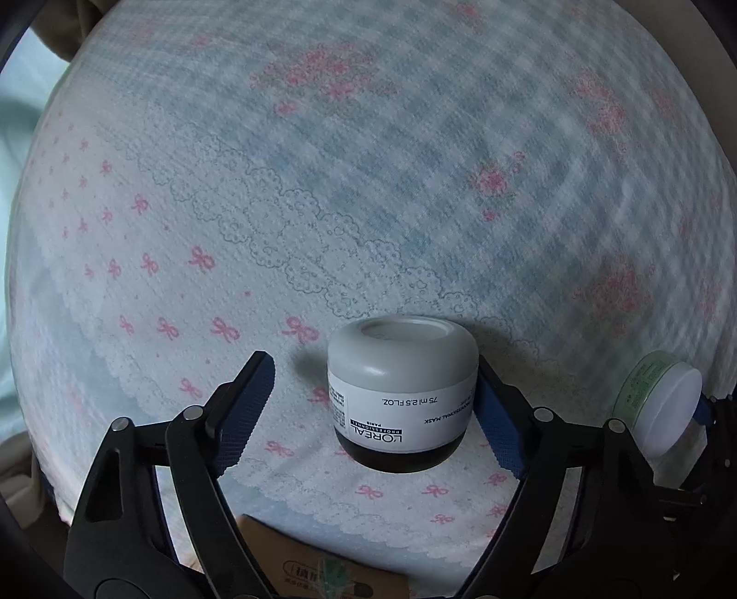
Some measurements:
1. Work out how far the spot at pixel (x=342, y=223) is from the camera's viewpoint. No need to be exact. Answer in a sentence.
Seen from the camera, the spot at pixel (x=342, y=223) lies at a depth of 117 mm.
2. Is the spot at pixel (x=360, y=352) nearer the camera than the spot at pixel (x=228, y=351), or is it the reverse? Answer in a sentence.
Comparing the spot at pixel (x=360, y=352) with the spot at pixel (x=228, y=351), the nearer to the camera is the spot at pixel (x=360, y=352).
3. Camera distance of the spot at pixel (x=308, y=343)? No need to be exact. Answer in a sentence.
In camera coordinates, the spot at pixel (x=308, y=343) has a depth of 124 mm.
